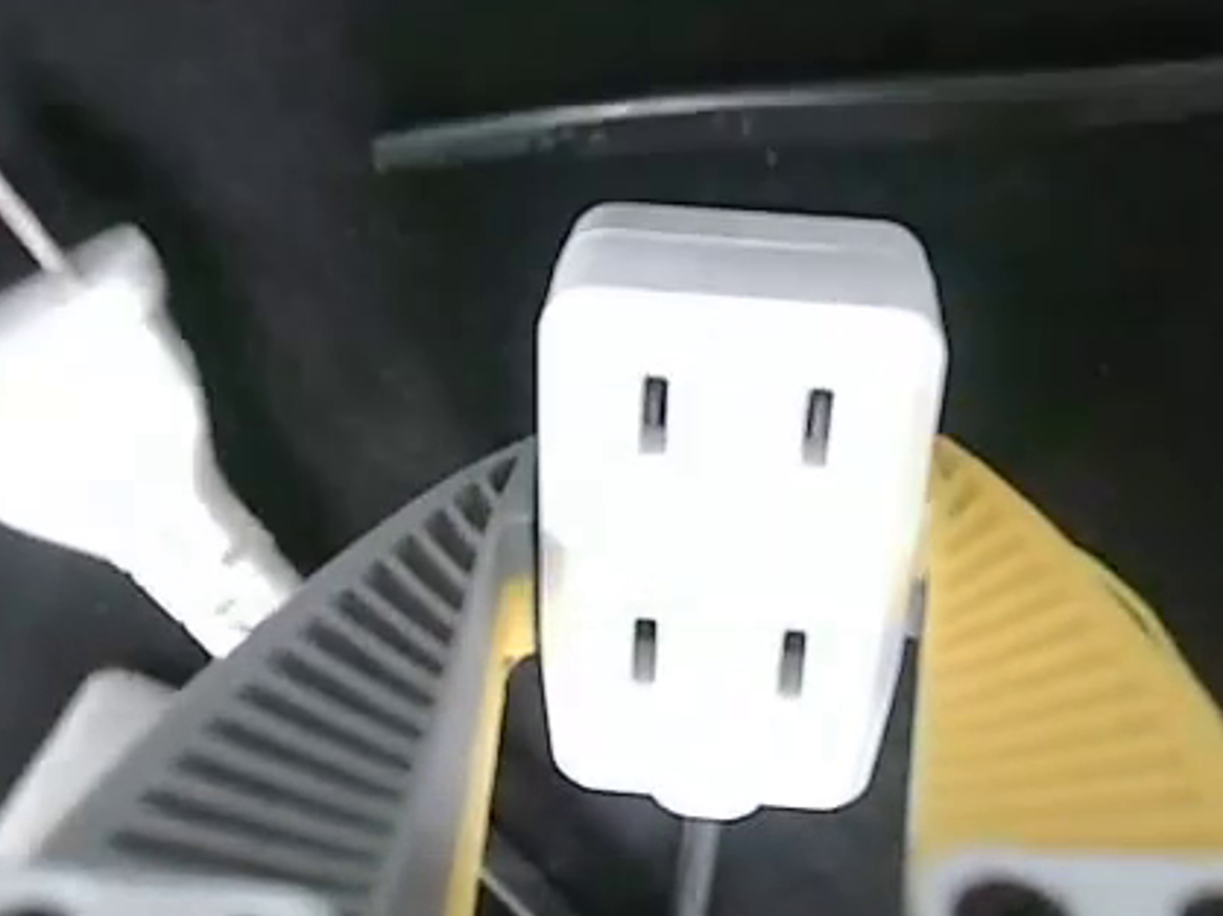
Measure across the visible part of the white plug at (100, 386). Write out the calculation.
Actual span ≈ 2.4 cm
Edge pixels: (19, 527), (163, 279)
Span in pixels = √((163 − 19)² + (527 − 279)²) = 287 px
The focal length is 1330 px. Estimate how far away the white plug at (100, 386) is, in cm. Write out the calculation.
Distance from the camera = focal length × actual span ÷ span in pixels = 1330 × 2.4 ÷ 287 = 11.1 cm
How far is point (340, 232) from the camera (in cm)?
10.5
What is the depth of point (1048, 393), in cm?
11.4
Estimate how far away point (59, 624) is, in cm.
12.4
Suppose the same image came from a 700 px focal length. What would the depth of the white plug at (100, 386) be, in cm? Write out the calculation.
Distance from the camera = focal length × actual span ÷ span in pixels = 700 × 2.4 ÷ 287 = 5.9 cm
